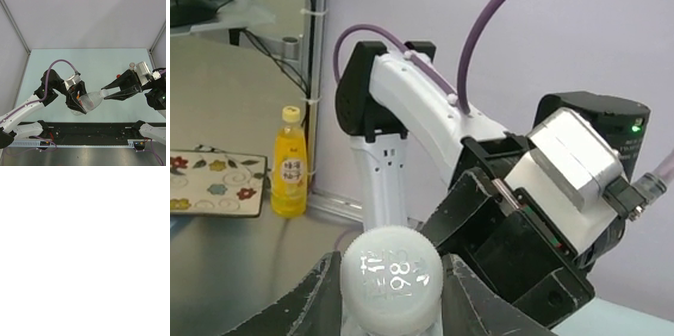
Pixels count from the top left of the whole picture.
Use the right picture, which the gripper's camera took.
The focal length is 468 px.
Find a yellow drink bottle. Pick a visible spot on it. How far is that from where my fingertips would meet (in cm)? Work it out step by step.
Where the fingertips would meet: at (393, 260), depth: about 14.9 cm
Yellow drink bottle: at (289, 177), depth: about 85.2 cm
Ahead = object depth - fingertip depth = 85.2 - 14.9 = 70.3 cm
Right of the fingertips: about -19.5 cm
Down from the fingertips: about -7.3 cm
Distance = sqrt(ahead^2 + right^2 + down^2) = sqrt(70.3^2 + (-19.5)^2 + (-7.3)^2) = 73.3 cm
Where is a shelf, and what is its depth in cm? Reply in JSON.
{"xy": [237, 19], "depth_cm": 67.1}
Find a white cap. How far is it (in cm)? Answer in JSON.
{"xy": [392, 264], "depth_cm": 13.6}
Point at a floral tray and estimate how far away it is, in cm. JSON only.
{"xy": [207, 182], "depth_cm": 93.7}
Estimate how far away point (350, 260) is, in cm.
13.7
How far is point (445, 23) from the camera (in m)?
0.734
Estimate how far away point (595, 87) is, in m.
0.732
